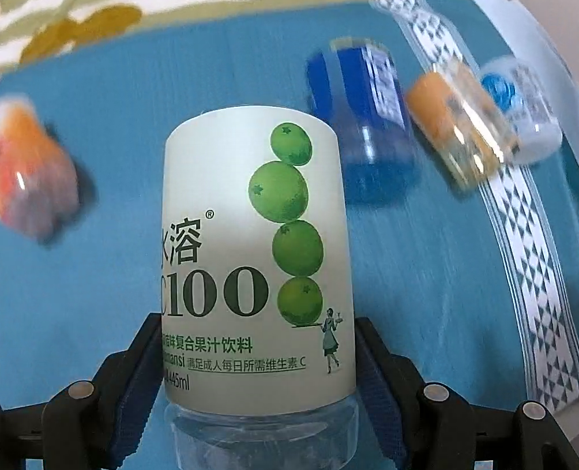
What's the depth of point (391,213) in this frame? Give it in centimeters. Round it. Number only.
23
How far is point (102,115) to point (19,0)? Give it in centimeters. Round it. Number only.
65
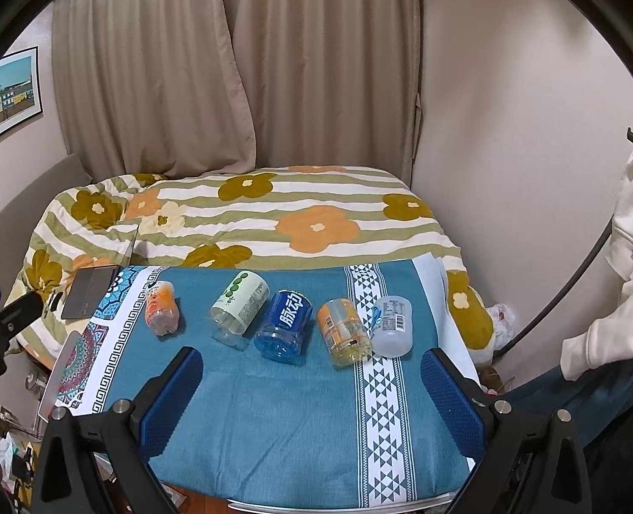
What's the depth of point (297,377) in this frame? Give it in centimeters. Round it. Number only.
33
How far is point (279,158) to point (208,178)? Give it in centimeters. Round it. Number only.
43
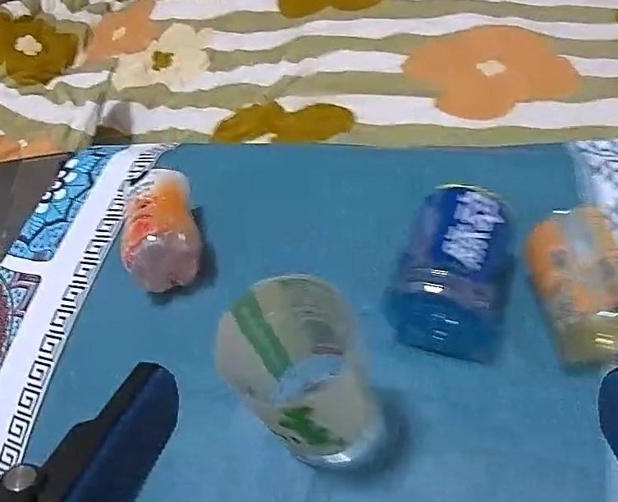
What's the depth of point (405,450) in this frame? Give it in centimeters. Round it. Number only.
27
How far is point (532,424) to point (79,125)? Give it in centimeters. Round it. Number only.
98
